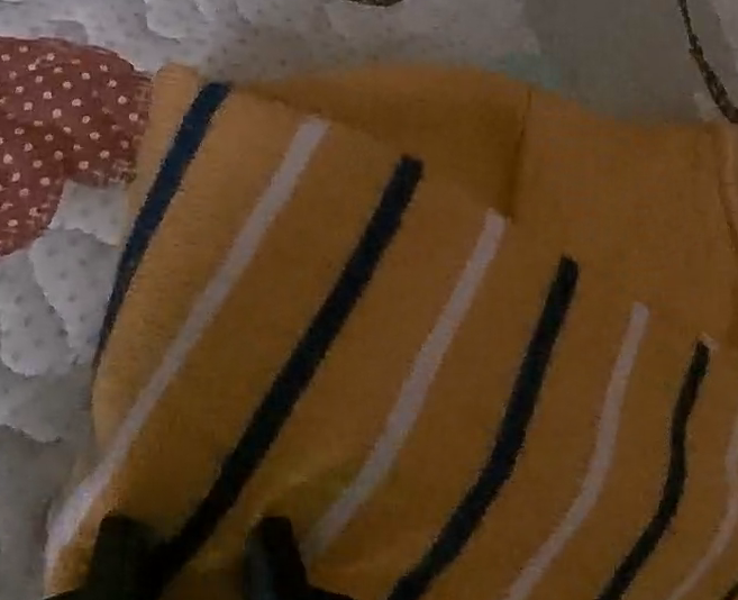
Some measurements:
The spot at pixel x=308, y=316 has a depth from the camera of 0.13 metres.
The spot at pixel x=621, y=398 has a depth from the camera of 0.15 metres.
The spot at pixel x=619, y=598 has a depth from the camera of 0.14 metres.
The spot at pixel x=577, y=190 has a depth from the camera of 0.17 metres.
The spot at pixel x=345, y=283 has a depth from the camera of 0.13 metres.
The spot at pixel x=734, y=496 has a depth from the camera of 0.16 metres.
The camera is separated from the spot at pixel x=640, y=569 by 0.14 metres.
